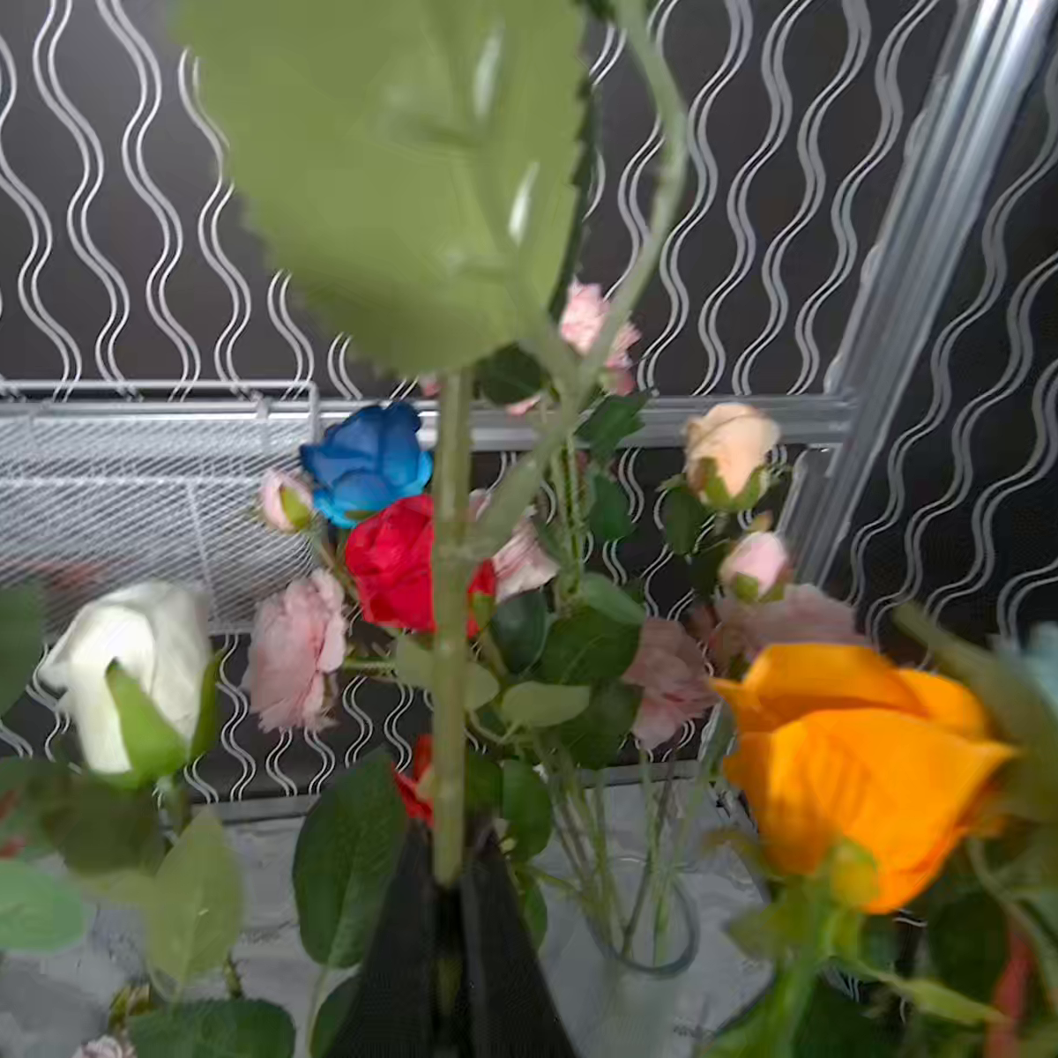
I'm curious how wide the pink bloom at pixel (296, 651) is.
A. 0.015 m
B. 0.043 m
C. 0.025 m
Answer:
B
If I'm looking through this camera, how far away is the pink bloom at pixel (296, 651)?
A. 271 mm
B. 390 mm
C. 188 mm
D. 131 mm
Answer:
A
